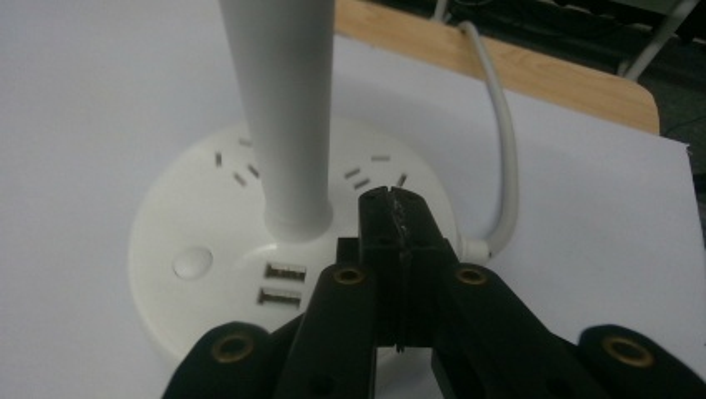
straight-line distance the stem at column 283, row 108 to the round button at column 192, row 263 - 6.5 centimetres.
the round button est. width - 1.2 centimetres.
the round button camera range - 11.8 centimetres.
